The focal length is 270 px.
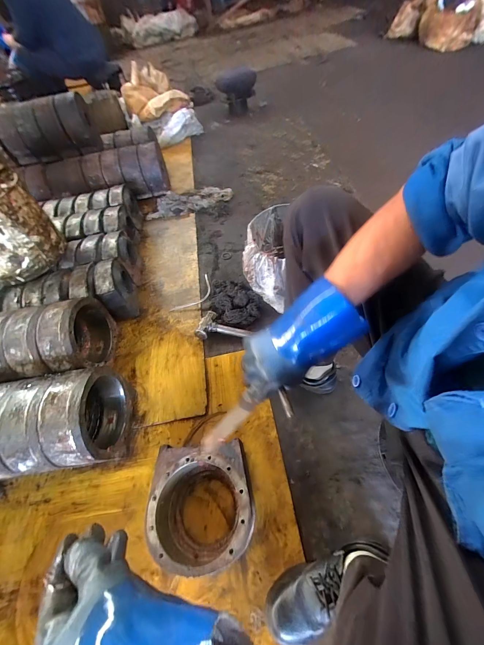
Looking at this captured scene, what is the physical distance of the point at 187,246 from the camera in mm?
1210

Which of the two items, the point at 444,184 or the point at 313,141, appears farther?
the point at 313,141

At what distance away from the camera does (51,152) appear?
124.4cm

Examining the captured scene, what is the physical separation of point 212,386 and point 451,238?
0.672 metres

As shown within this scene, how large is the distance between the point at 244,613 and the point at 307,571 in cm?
15.4

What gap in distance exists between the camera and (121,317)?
972 mm

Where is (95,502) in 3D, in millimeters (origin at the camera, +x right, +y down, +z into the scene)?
(-371, 457, 678)

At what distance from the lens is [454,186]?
0.973 feet

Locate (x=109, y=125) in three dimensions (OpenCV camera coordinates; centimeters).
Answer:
(-87.0, -129.1, 174.8)

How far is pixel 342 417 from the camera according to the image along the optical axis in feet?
2.397

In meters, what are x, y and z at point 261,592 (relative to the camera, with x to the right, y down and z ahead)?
(0.040, 0.561, 0.555)

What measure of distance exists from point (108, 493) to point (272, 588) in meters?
0.442

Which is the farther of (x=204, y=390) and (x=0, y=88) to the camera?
(x=0, y=88)

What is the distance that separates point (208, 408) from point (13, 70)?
8.516ft

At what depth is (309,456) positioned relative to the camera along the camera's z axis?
0.689 meters

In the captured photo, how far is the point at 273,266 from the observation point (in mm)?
844

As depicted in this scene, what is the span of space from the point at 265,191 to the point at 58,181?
1.035 meters

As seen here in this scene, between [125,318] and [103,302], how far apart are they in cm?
12.1

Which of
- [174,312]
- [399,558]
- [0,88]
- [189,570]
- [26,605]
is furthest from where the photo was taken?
[0,88]

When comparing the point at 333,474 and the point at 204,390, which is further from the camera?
the point at 204,390

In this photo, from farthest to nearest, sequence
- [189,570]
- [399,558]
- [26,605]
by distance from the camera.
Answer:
[26,605], [189,570], [399,558]

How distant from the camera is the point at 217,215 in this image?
1341 mm

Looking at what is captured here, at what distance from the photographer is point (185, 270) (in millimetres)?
1125
